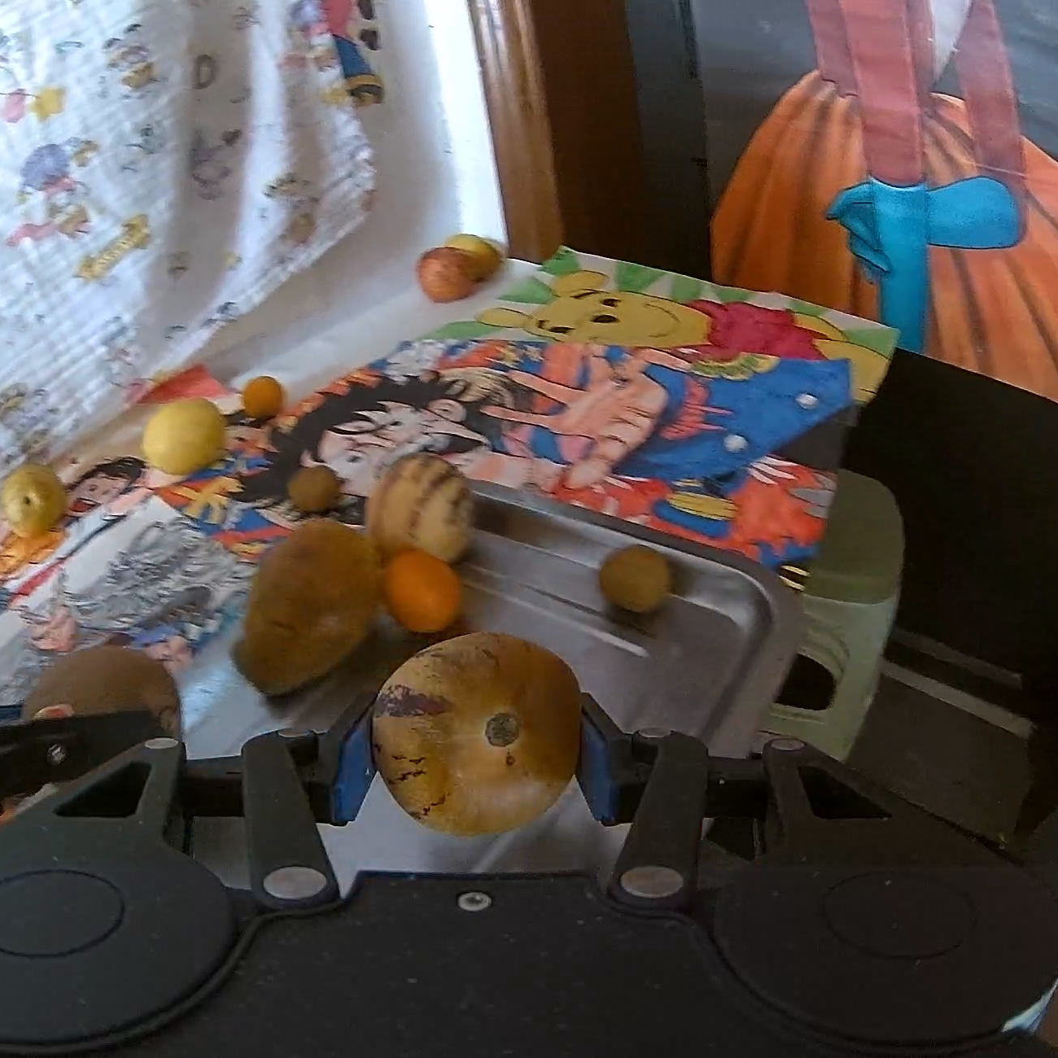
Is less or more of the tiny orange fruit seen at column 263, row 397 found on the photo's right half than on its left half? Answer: Less
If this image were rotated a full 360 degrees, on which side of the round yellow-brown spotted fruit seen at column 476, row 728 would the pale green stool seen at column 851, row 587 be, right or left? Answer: Right
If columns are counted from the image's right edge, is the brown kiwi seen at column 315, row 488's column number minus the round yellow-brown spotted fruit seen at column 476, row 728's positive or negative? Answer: Positive
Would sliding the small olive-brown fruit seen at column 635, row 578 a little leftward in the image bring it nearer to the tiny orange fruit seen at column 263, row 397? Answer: Yes
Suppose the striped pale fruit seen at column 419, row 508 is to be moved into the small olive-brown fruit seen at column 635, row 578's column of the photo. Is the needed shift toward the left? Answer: No
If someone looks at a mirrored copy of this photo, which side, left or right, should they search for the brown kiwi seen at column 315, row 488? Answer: Right
